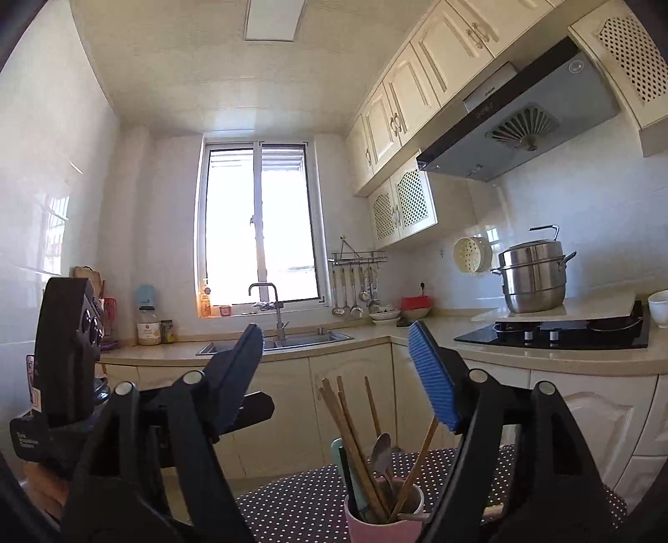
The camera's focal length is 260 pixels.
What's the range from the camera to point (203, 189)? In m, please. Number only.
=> 1.69
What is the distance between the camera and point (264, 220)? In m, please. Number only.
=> 1.83
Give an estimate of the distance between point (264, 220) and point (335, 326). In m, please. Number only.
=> 0.92
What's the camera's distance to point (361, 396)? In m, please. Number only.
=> 1.16
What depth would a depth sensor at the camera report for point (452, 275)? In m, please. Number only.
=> 1.57
